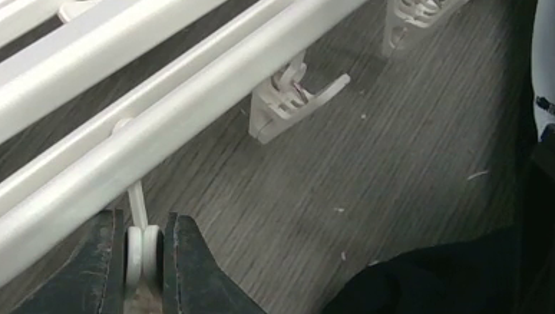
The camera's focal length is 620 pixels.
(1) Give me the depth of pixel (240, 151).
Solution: 25.2 cm.
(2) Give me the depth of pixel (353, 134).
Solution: 26.8 cm.
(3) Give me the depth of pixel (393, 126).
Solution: 27.4 cm.
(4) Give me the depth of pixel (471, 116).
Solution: 28.5 cm.
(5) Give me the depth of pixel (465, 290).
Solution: 21.9 cm.
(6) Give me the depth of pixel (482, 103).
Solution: 29.0 cm.
